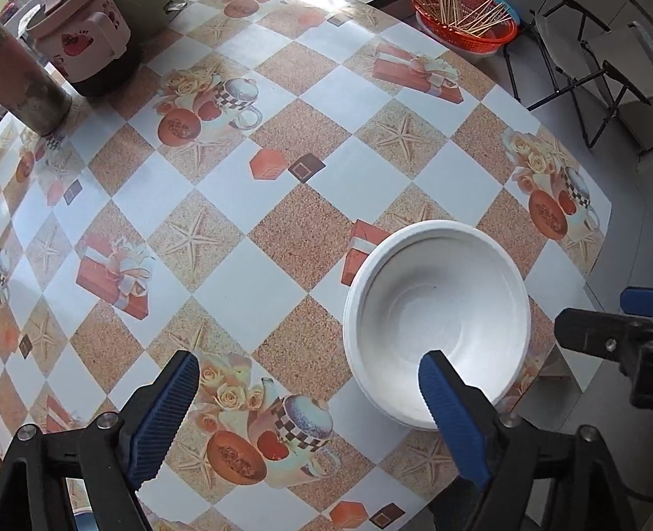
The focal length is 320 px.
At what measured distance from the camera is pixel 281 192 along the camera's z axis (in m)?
0.247

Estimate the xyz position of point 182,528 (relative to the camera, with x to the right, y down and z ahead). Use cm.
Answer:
(-12.5, 23.6, 18.8)

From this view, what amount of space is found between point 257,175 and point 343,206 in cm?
7.6

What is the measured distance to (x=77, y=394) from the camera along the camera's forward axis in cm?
20.8

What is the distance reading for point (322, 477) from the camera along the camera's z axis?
0.205 metres

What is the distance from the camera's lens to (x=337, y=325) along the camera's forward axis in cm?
22.9

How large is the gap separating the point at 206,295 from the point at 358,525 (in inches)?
8.99

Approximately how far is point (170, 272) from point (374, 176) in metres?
0.184

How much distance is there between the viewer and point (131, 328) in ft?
0.731

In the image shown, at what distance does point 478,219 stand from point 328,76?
0.635ft

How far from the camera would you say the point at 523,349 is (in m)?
0.179

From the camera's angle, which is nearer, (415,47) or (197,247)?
(197,247)

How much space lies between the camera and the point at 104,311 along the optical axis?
0.735 ft

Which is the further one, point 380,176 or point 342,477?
point 380,176

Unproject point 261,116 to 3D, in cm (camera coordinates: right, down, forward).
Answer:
(-5.8, -13.5, 26.1)

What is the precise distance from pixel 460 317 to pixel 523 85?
4.127 feet

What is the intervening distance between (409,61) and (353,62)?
5.9 cm

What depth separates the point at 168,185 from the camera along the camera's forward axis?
0.247m

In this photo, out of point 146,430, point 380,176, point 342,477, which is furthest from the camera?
point 380,176

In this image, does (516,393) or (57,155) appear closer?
(516,393)

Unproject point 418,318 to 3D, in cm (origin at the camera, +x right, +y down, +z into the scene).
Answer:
(6.8, 3.9, 22.5)

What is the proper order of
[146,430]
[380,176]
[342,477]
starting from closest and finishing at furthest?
[146,430], [342,477], [380,176]

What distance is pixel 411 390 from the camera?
19.7 cm
